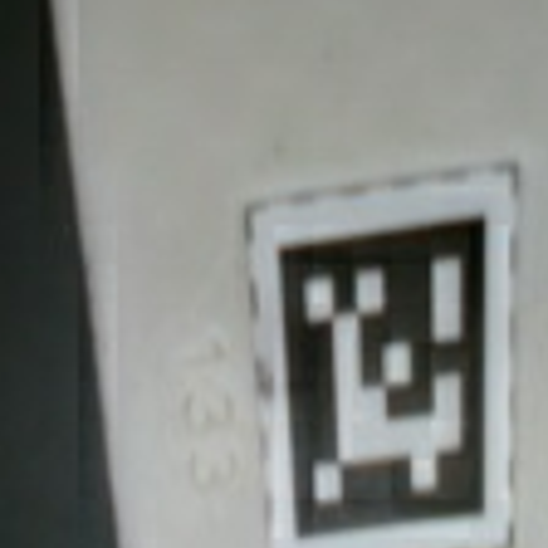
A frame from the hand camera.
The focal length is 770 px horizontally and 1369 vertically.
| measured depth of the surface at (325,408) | 3.1 inches |
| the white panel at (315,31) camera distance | 2.7 inches |
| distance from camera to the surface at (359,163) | 2.9 inches |
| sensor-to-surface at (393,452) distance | 3.2 inches |
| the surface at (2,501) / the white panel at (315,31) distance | 9.9 inches |
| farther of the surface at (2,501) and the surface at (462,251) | The surface at (2,501) |
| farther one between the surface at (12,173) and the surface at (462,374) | The surface at (12,173) |
